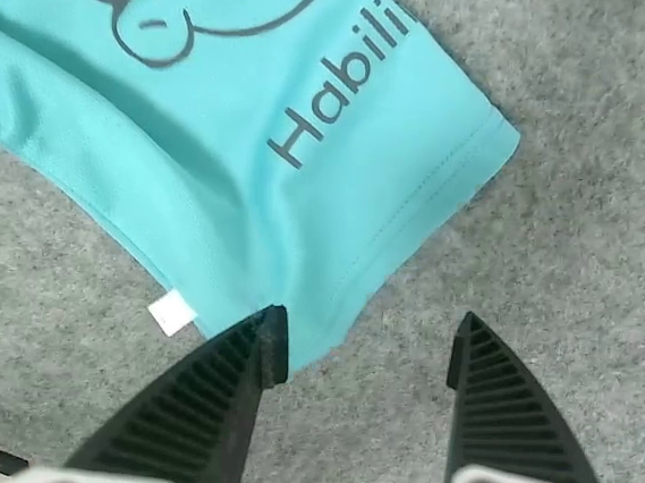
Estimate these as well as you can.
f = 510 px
How far from the camera would you say pixel (30,211) is? Round it. Use a full sentence.
In this image, the depth of pixel (30,211) is roughly 20cm.
Give an estimate of the distance between pixel (506,357) and pixel (391,2). Round it. Use a full sentence.
In the real scene, pixel (506,357) and pixel (391,2) are separated by 15cm, point to point.
Straight-line distance, pixel (30,211) to pixel (323,215)? Round it. Use a full sentence.
Between pixel (30,211) and pixel (323,215), the distance is 12cm.
Calculate the distance from pixel (514,185) to pixel (253,227). Round it. Use a full sentence.
The 3D distance between pixel (514,185) and pixel (253,227) comes to 12cm.
